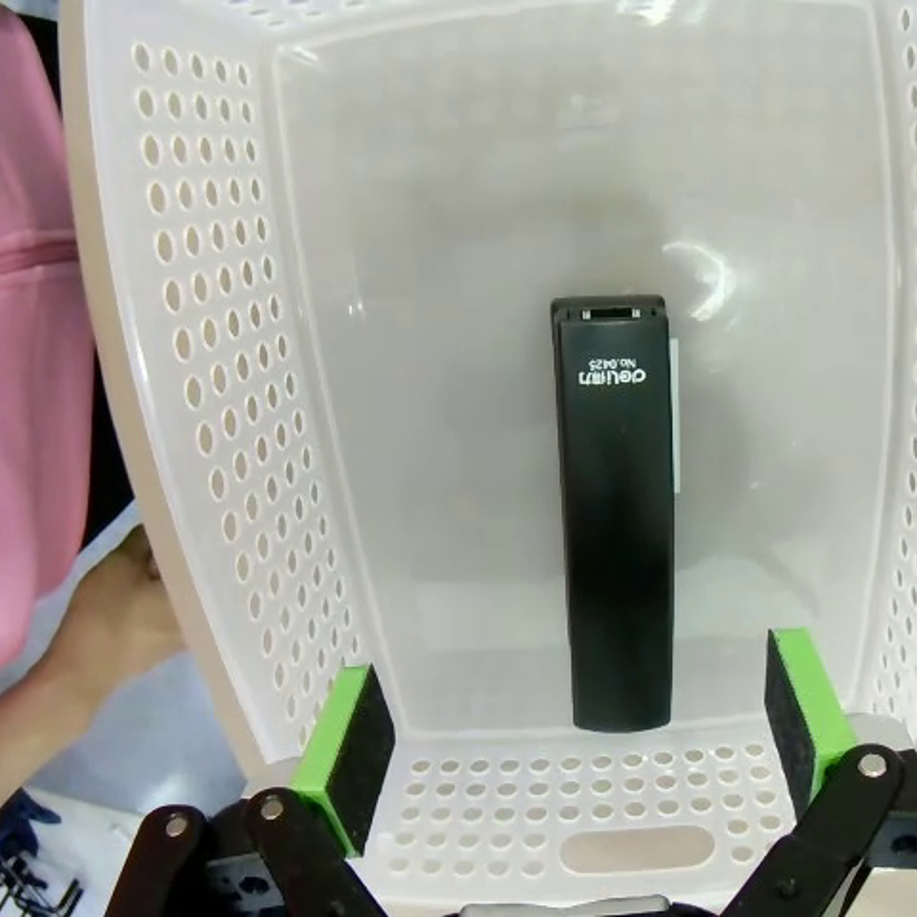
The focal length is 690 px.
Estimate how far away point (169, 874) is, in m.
0.077
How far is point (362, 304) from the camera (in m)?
0.203
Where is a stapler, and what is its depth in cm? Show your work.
Location: (614, 509)
Edges: (562, 517), (672, 511)
Span in the image = √((672 - 562)² + (517 - 511)²) = 110 px
Real span ≈ 2.8 cm
Depth = focal length · real span / span in the image = 690 · 2.8 / 110 = 17.6 cm
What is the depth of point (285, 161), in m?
0.185
